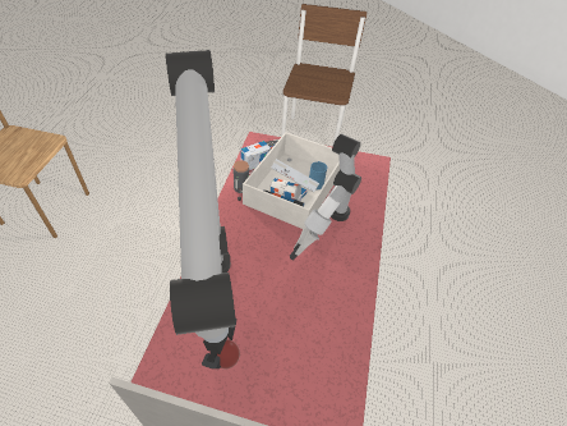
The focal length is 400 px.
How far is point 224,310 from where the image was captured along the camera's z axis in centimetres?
70.0

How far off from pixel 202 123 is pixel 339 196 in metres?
0.58

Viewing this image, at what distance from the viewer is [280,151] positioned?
6.235 feet

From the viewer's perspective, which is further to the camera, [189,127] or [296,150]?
[296,150]

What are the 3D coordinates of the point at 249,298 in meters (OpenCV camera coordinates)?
(-0.126, 0.309, 1.414)

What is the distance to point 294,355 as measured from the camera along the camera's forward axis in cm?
128.7

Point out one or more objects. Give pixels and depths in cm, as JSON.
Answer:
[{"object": "can", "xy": [285, 188], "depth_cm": 167.8}, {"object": "box", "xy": [254, 154], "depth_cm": 182.1}]

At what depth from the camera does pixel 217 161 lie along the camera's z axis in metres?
2.87

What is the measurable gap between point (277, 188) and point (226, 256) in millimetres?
386

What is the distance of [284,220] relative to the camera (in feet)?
5.48

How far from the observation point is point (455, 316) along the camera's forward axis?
2.17m

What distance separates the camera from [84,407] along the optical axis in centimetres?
169.0

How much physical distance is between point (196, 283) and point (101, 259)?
177.8 cm

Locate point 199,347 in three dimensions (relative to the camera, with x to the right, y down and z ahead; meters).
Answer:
(-0.281, 0.445, 1.276)

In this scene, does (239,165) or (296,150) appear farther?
(296,150)

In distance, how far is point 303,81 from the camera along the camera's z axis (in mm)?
2781

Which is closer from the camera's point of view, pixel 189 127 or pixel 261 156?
pixel 189 127

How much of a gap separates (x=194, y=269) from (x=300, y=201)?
1.06 meters
